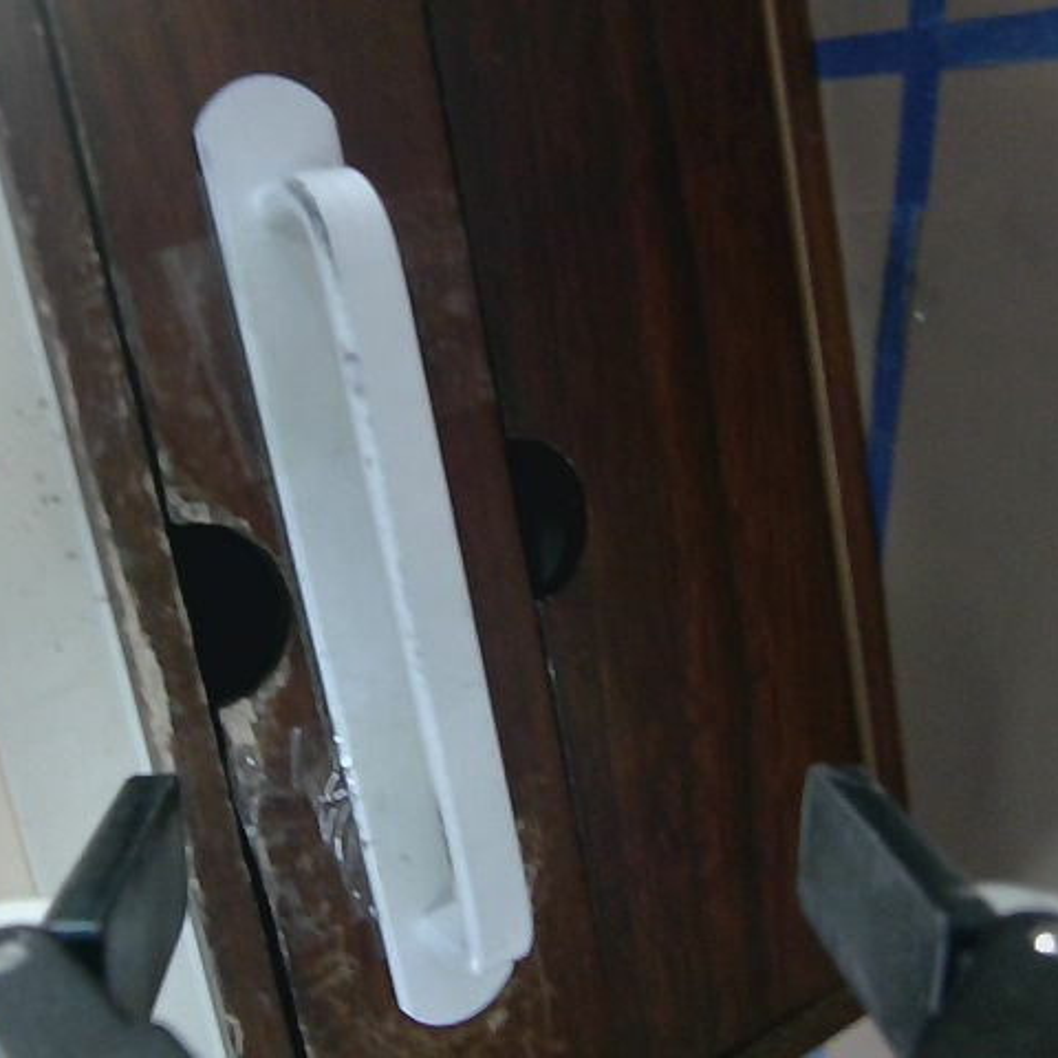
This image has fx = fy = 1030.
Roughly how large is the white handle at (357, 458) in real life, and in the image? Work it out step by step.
True size ≈ 20.6 cm
Edge pixels: (267, 75), (486, 1004)
Size in pixels = sqrt((486 - 267)^2 + (1004 - 75)^2) = 954 px
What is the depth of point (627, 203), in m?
0.25
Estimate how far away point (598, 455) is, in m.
0.25
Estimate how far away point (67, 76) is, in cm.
19.0
